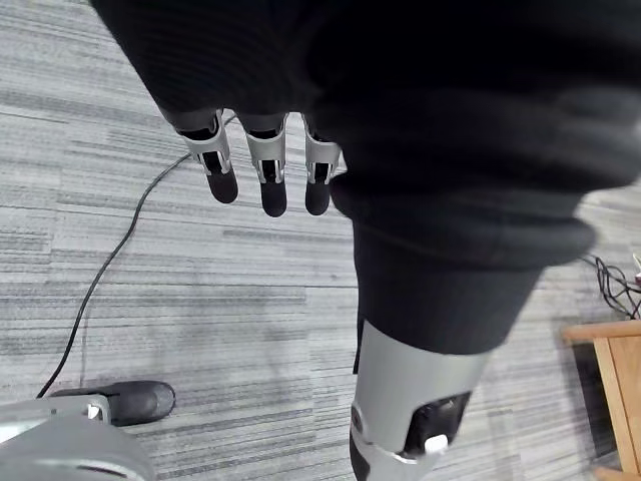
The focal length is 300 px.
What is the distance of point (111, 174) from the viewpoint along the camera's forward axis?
0.62 metres

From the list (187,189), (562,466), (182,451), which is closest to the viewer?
(182,451)

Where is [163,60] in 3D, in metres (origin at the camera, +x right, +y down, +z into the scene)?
(-0.035, -0.040, 0.064)

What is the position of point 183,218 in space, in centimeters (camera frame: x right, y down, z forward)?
(-30.3, -6.6, 63.8)

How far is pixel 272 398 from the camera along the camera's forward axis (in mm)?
599

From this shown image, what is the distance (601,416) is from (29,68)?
1.80 meters

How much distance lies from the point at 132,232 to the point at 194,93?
0.64m

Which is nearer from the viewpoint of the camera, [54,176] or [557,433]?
[54,176]

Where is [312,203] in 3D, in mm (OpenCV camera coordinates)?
(-9, -29, 187)

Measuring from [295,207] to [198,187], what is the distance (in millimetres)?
222

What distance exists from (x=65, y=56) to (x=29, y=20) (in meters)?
0.12

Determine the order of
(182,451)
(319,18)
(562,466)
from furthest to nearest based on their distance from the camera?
1. (562,466)
2. (182,451)
3. (319,18)

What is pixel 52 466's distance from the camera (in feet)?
0.66

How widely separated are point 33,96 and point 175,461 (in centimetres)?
76.7

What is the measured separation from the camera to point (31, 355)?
503 mm

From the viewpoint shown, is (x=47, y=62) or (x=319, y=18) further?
(x=47, y=62)

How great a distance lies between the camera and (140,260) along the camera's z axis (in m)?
0.59

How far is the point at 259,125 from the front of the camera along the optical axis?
101mm

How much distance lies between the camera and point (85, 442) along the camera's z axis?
22.6cm

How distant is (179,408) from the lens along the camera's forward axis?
53.9 centimetres

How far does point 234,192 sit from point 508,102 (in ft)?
0.51

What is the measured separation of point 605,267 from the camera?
121.0 cm
